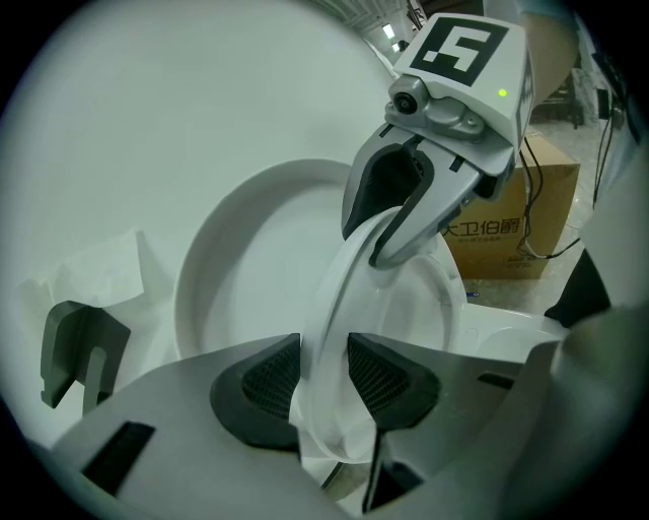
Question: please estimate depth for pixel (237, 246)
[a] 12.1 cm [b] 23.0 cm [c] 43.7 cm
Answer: a

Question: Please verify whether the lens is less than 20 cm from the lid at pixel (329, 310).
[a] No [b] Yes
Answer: b

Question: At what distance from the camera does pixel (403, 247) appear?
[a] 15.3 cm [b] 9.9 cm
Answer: b

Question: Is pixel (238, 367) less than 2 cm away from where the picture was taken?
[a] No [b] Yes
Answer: a

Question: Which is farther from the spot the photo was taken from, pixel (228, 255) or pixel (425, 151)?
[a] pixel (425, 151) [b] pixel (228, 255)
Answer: b

